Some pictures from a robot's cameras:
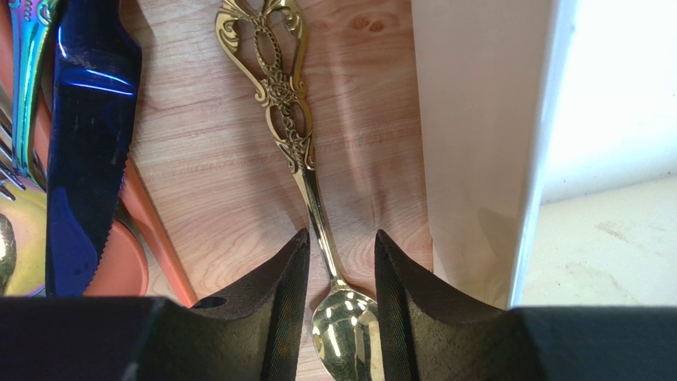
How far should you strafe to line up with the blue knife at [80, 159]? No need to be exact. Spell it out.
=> left by eight centimetres
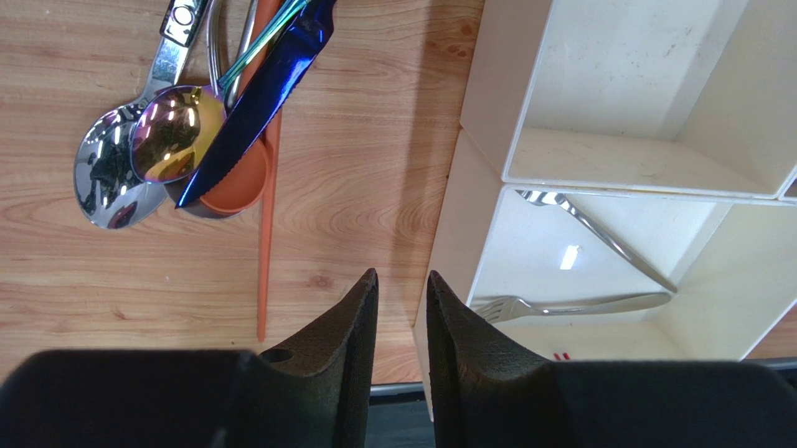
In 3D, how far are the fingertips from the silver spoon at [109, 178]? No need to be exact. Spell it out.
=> fifteen centimetres
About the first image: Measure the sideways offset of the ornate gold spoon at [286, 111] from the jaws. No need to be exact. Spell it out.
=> left by two centimetres
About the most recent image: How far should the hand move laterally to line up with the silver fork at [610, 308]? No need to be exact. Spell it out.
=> right by seventeen centimetres
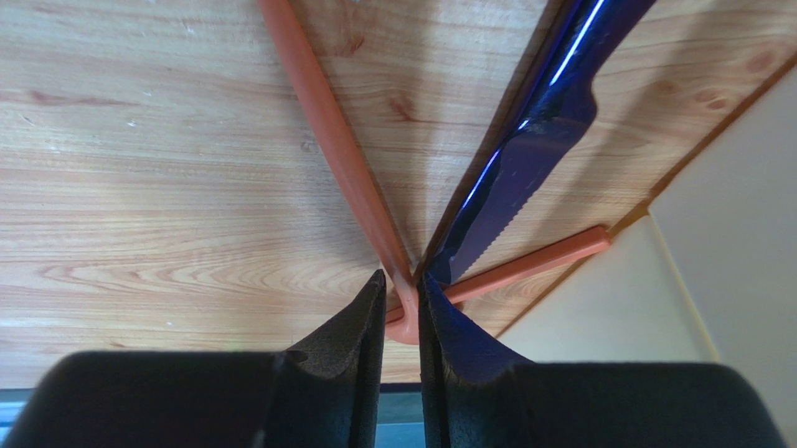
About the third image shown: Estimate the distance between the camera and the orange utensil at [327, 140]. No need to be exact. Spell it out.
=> nine centimetres
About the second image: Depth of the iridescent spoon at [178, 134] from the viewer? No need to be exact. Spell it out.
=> nineteen centimetres
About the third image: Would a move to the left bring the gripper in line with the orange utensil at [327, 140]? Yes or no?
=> yes
